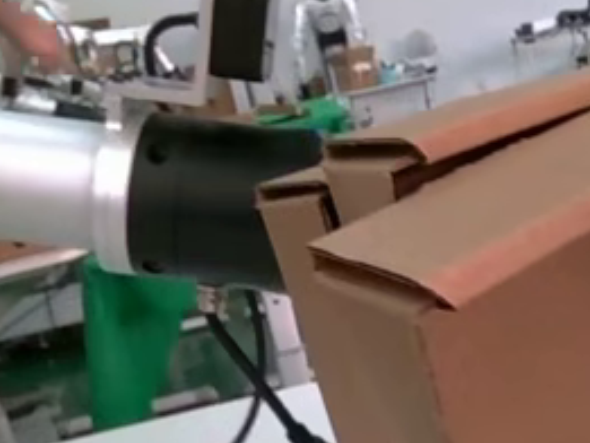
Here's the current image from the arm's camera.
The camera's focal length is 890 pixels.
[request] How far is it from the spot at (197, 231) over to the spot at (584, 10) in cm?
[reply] 499.1 centimetres
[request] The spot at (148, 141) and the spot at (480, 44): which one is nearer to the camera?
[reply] the spot at (148, 141)
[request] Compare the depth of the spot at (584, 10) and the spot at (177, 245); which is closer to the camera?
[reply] the spot at (177, 245)
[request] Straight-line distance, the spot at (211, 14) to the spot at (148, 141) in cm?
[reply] 6.1 centimetres
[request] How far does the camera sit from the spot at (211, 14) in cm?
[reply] 40.3 centimetres
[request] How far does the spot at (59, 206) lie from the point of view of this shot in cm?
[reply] 41.7 centimetres
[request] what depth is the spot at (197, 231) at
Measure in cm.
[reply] 40.6 centimetres
